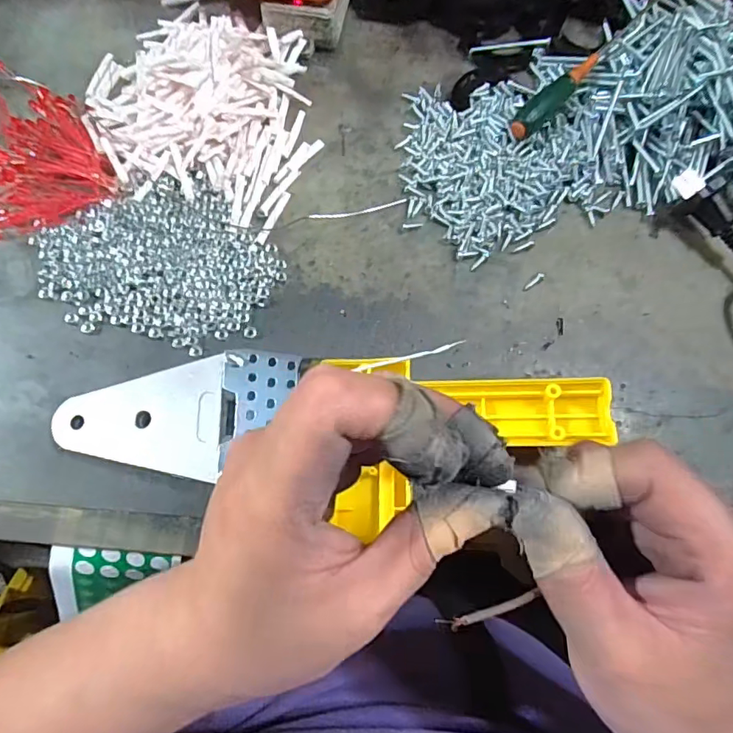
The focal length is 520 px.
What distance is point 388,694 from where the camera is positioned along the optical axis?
0.941ft

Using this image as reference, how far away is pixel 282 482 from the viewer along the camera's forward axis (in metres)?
0.131

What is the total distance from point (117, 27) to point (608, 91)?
0.333 meters

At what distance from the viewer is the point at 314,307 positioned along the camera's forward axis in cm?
31.0

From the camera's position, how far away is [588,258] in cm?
32.7

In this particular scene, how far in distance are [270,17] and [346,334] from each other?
21.9 centimetres

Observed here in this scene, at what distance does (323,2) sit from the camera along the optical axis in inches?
12.74

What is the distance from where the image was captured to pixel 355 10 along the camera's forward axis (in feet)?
1.210

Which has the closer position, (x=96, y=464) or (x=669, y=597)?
(x=669, y=597)

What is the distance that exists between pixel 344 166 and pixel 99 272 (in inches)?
6.50

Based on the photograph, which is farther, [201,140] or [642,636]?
[201,140]

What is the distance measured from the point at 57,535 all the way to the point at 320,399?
227mm

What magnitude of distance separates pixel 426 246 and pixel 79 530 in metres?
0.255

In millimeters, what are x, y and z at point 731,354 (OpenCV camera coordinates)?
(217, -7, 313)

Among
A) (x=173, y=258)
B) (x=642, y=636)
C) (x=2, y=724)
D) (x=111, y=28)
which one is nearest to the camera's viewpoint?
(x=642, y=636)

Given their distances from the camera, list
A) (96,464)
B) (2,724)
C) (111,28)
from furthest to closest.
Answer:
1. (111,28)
2. (96,464)
3. (2,724)

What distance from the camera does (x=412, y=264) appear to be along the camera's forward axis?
320 millimetres

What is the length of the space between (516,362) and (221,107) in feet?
0.789

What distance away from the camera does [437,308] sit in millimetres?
312

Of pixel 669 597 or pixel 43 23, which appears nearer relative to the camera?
pixel 669 597

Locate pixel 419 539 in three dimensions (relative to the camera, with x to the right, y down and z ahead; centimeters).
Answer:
(1.6, 5.3, 15.8)

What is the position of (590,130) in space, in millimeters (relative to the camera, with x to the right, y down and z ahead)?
(144, -152, 334)

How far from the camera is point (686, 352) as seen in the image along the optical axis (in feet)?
1.019
